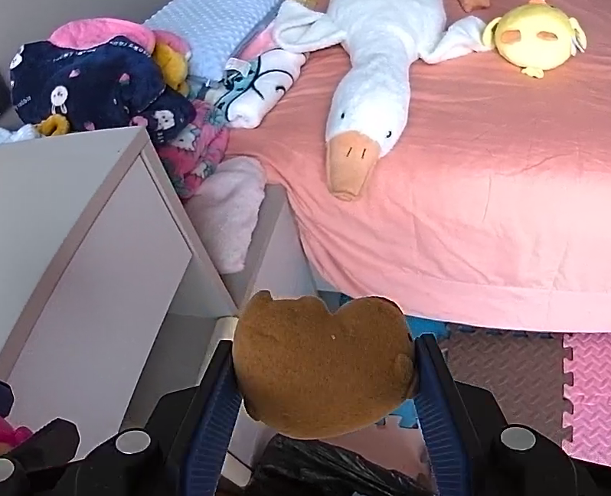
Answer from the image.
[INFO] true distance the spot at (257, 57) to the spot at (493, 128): 50.3 centimetres.
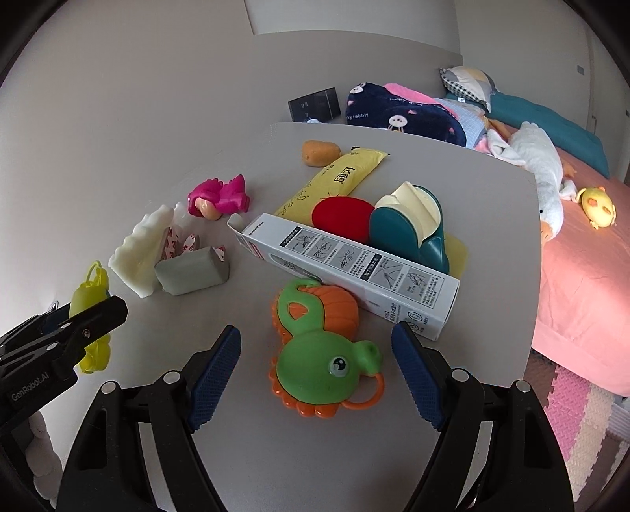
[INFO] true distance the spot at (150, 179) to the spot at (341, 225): 35.4 centimetres.
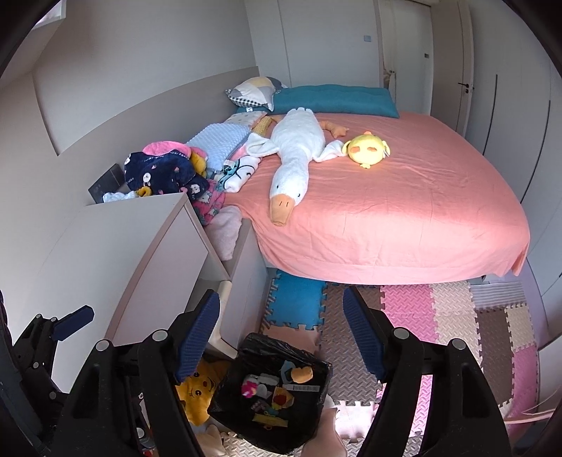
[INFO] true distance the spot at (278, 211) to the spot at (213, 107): 113.3 centimetres.
